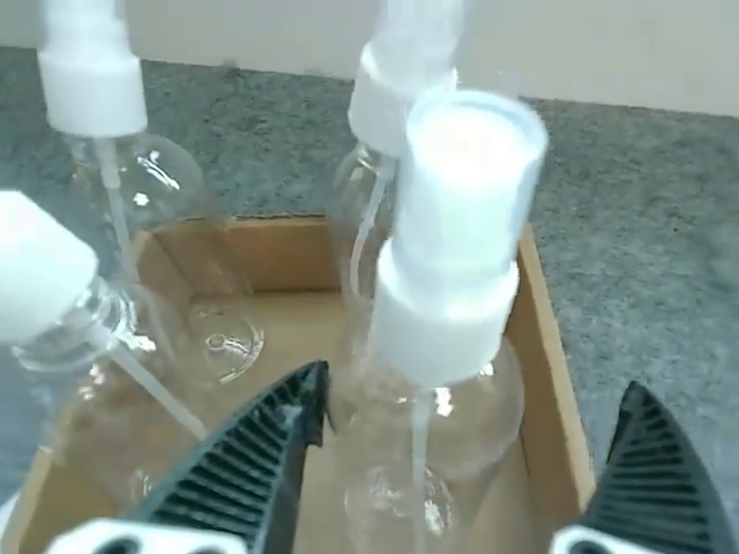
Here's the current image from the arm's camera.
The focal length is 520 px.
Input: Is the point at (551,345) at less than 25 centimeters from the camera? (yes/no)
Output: Yes.
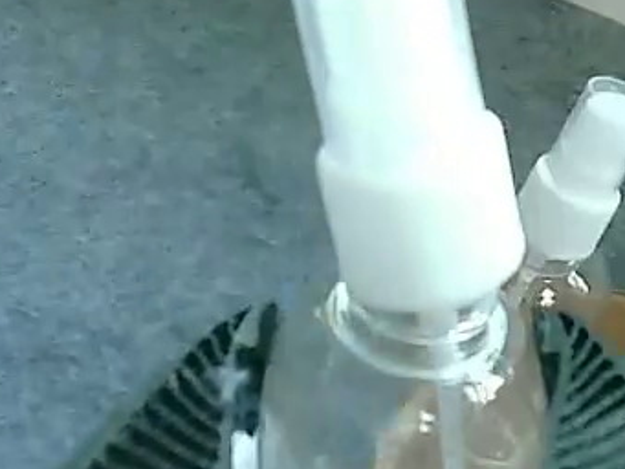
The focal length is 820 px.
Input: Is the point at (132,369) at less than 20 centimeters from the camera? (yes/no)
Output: No.
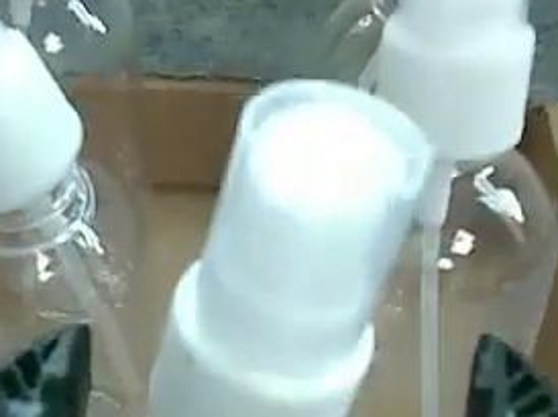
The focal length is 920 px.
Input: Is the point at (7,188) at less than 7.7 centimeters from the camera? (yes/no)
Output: No.
